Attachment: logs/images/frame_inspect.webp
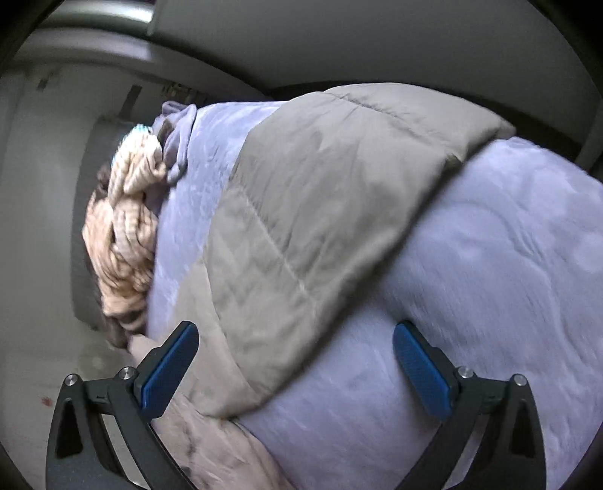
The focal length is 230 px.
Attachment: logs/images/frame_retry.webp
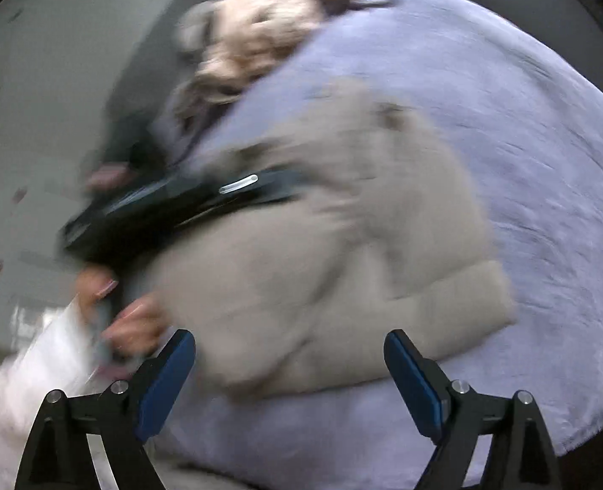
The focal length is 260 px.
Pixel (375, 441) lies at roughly 0.174 meters from the camera.
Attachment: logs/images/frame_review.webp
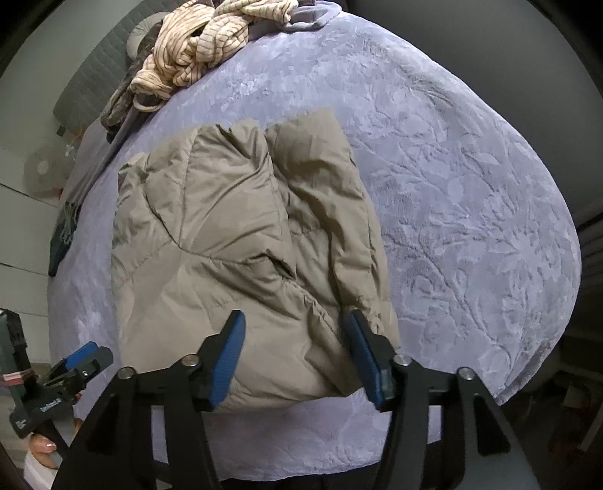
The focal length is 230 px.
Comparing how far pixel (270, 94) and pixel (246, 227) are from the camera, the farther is pixel (270, 94).
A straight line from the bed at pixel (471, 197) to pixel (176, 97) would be 0.763 meters long.
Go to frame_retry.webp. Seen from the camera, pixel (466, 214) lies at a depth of 0.179 meters.
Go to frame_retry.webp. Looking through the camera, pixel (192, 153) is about 0.765 meters away.
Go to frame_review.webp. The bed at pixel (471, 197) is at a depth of 0.175 meters.
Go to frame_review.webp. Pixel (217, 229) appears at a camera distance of 0.164 meters.
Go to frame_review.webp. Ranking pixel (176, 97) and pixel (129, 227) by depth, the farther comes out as pixel (176, 97).
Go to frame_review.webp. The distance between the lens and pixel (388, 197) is 0.214 meters.
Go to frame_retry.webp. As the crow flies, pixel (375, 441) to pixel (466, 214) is 0.208 meters.
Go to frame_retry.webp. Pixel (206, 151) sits 0.680 meters from the camera.
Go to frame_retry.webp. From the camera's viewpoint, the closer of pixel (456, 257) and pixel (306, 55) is pixel (456, 257).
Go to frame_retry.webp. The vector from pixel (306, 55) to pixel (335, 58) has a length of 0.107 meters.
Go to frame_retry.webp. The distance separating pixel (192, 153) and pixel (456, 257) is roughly 0.819 meters.
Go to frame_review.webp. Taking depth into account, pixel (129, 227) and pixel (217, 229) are 0.115 meters apart.
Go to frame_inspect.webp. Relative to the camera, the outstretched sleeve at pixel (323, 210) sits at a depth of 0.103 meters.
